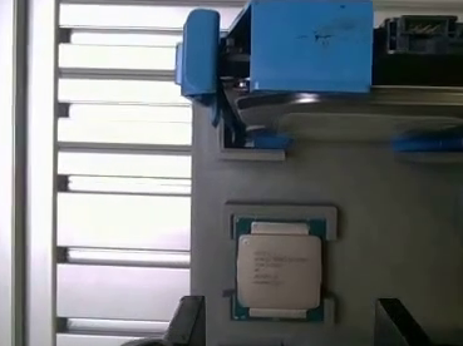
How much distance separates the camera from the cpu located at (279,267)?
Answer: 0.247 m
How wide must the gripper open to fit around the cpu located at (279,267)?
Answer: 0.043 m
